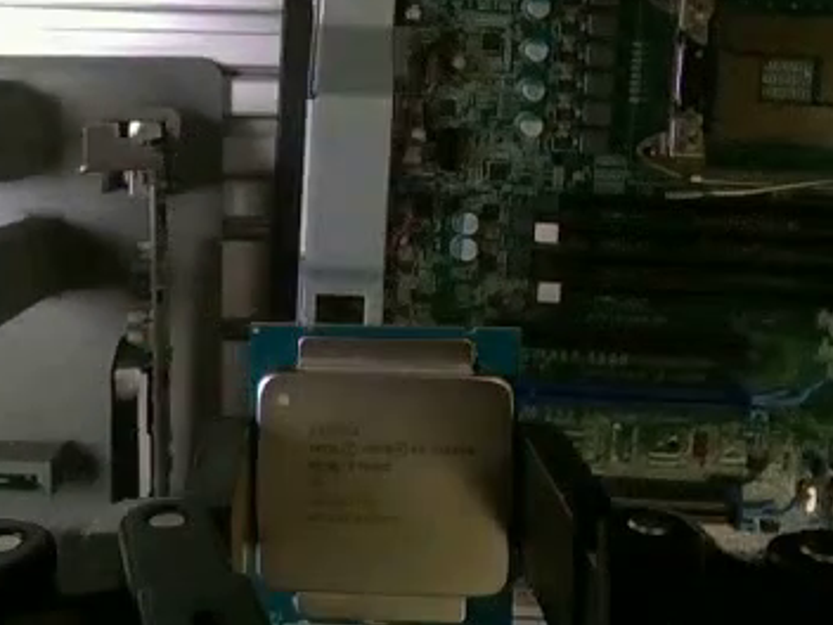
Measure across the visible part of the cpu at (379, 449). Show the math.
True span ≈ 4.3 cm
Edges: (374, 621), (383, 330)
Apparent span = sqrt((383 - 374)^2 + (621 - 330)^2) = 291 px
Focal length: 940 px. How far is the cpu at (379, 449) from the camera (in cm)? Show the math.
Depth = focal length * true span / apparent span = 940 * 4.3 / 291 = 13.9 cm
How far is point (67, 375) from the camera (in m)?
0.358
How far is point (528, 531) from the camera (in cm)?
13.3
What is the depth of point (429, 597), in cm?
13.8
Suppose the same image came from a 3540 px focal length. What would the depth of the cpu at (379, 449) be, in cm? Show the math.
Depth = focal length * true span / apparent span = 3540 * 4.3 / 291 = 52.3 cm
